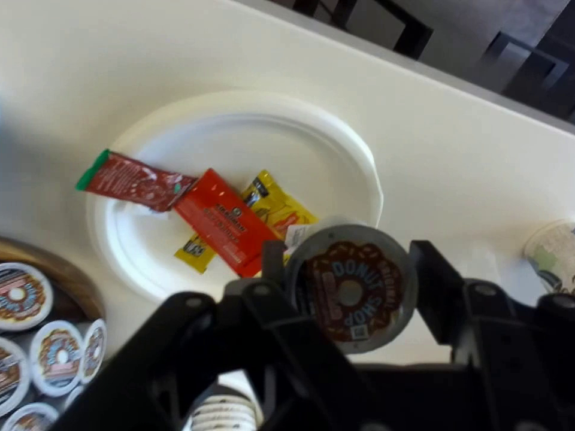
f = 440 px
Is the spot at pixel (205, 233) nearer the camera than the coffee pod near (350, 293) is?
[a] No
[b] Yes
[a]
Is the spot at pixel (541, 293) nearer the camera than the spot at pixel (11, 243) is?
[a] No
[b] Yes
[a]
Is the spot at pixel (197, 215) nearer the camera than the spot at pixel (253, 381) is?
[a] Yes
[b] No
[b]
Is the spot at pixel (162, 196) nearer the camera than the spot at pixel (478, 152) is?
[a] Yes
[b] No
[a]
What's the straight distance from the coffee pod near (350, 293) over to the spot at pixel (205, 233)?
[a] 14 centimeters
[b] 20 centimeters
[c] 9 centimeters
[b]
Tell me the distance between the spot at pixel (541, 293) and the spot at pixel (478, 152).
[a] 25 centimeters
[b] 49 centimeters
[a]
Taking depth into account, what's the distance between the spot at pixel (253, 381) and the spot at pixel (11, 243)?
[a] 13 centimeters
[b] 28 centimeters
[b]
